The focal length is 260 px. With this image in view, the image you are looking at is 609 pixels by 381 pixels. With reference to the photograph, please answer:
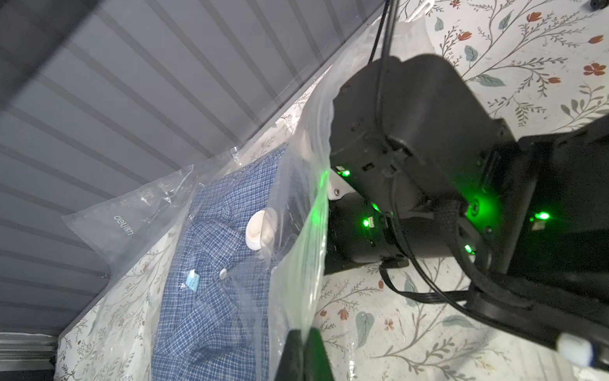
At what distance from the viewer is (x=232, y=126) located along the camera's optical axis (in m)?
0.51

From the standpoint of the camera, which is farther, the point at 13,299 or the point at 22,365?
the point at 22,365

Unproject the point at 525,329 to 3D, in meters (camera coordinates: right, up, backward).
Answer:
(0.094, -0.055, -0.112)

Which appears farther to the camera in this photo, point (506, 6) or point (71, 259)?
point (71, 259)

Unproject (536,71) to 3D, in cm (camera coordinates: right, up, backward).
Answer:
(26.7, 12.8, -30.5)

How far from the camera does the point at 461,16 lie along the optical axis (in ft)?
1.29

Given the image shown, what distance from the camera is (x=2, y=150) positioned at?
362 mm

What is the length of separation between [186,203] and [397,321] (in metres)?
0.42

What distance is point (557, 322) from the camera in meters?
0.10

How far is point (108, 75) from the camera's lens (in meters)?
0.37

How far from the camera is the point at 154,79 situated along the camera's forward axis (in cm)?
40.4

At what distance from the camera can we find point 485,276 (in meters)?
0.12

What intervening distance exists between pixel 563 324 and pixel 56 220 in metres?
0.63

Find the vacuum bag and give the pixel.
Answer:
[300,244]

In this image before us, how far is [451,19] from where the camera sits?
0.40m

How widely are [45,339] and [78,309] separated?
0.281ft

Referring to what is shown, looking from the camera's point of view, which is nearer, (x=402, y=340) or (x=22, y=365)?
(x=402, y=340)

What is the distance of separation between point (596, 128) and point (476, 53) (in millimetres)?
305
